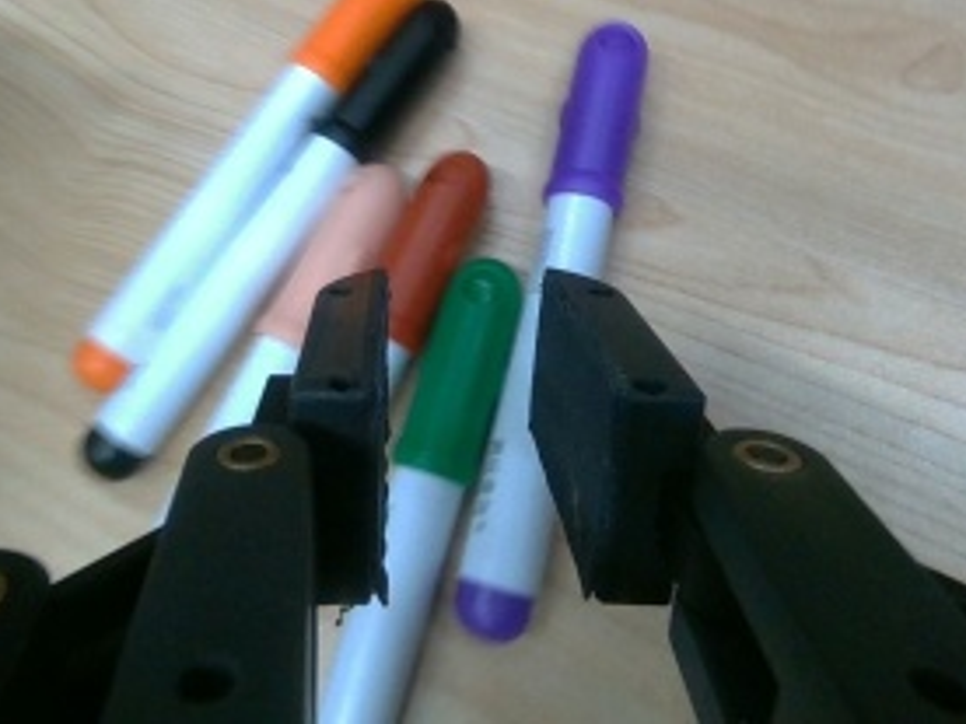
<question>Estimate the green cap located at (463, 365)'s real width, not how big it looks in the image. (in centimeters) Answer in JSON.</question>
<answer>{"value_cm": 1.7}</answer>
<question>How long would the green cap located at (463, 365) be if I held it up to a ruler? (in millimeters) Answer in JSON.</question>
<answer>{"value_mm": 44}</answer>
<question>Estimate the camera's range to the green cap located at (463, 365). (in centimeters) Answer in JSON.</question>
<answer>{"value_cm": 15.3}</answer>
